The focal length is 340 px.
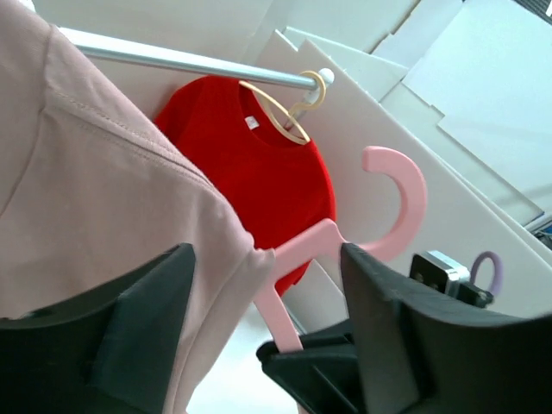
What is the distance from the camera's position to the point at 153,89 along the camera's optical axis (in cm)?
68.7

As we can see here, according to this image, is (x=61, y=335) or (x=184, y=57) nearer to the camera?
(x=61, y=335)

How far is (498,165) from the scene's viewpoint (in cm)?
172.2

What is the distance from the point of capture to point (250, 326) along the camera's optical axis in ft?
2.648

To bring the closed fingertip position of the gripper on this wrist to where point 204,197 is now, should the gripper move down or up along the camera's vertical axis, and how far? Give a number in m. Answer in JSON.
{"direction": "up", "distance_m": 0.023}

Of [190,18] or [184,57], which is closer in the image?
[184,57]

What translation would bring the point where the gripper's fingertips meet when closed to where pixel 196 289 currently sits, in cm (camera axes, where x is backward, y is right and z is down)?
(-3.4, -3.9, 2.6)

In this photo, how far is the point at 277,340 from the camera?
0.727ft

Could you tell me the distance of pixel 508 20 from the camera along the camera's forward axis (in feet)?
5.114

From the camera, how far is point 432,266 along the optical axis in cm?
27.4

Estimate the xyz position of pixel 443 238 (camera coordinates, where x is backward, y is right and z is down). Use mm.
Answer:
(-682, 336, 54)

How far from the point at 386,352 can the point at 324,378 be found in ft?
0.539

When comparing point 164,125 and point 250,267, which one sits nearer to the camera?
point 250,267

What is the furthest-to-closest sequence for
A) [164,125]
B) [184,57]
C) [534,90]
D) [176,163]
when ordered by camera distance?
[534,90], [164,125], [184,57], [176,163]

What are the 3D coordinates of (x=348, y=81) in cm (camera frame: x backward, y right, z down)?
(-70.7, 14.6, -27.4)

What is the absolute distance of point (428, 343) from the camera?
6.3 centimetres

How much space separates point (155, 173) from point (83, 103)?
4.4cm

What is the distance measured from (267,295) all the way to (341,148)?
58.9 centimetres

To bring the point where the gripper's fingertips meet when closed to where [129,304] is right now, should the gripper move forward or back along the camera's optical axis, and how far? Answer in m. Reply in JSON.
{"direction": "back", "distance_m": 0.061}

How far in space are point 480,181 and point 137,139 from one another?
6.528 ft

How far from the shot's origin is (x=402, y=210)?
0.730ft

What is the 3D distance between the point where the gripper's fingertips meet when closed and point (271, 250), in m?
0.050

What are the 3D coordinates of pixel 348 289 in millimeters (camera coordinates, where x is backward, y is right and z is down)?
(-138, 28, 32)

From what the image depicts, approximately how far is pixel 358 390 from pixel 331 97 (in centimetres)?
61.8

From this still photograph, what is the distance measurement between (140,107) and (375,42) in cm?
103.0

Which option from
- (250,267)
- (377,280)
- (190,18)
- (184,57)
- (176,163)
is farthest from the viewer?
(190,18)

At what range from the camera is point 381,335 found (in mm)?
92
